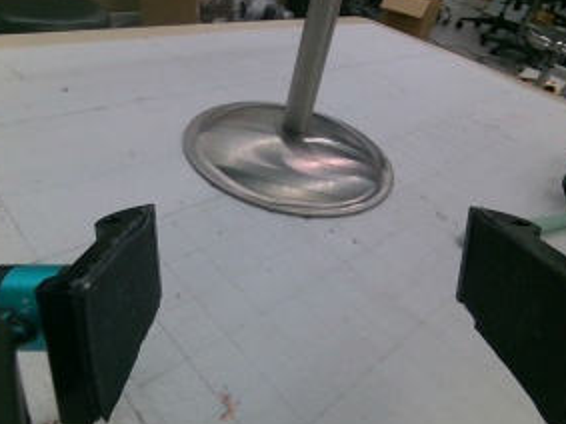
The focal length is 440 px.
What's the distance to the point at <173, 355> from the camera position? I need it in millimeters. Format: JSON
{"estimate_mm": 169}
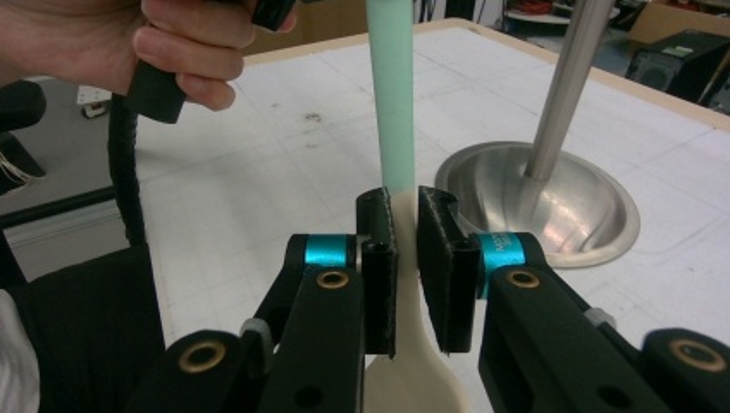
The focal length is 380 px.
What's the distance to the point at <536, 381> from the camera position? I need it in millimeters. Format: JSON
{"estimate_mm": 51}
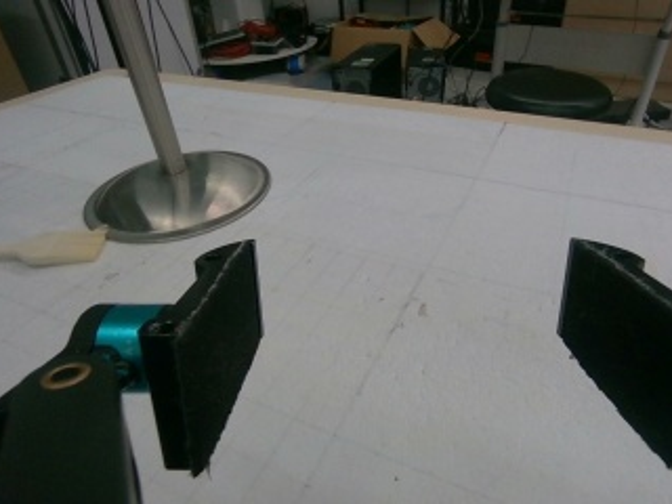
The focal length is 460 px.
What's the distance to the point at <43, 404> from the camera position? I need it in millimeters. Format: JSON
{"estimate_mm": 59}
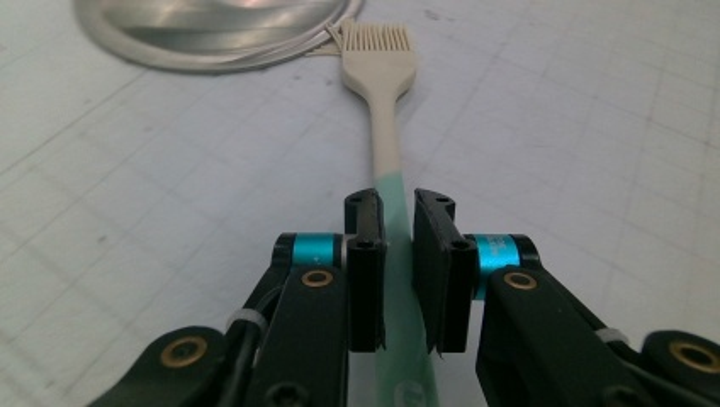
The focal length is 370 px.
What's the distance to the point at <588, 46> from the camera position? I need it in millimeters. Format: JSON
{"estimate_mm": 186}
